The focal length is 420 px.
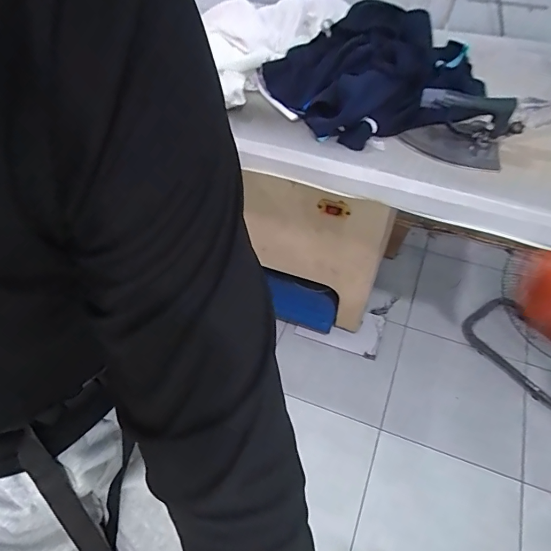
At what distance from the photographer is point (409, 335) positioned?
1537mm

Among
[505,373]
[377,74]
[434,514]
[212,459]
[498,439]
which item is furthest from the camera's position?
[505,373]

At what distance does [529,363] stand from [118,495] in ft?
4.752

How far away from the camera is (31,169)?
0.152 meters

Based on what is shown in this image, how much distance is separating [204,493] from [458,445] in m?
1.288

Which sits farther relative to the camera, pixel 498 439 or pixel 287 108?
pixel 498 439

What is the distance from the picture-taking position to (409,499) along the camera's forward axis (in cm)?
117.3

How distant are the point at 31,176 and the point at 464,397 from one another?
4.891 feet

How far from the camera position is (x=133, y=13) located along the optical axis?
0.145m

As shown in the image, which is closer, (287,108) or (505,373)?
(287,108)

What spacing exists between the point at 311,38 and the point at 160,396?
1.207 metres

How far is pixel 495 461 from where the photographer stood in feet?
3.994

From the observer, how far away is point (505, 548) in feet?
3.452

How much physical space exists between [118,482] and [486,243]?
1.815 metres

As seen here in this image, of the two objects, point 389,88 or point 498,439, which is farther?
point 498,439

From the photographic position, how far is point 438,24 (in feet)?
4.899

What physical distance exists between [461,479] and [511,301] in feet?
2.643

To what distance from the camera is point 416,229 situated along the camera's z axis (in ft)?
6.389

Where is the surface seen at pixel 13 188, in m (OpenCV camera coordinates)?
(-0.096, -0.032, 0.154)

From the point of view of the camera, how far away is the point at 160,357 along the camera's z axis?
188 millimetres

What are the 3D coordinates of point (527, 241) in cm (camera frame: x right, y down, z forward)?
(45.2, -6.0, 75.7)

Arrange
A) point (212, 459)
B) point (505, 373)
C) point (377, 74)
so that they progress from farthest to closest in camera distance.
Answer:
point (505, 373), point (377, 74), point (212, 459)

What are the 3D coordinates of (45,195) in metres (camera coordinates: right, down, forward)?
(-0.087, -0.030, 0.158)
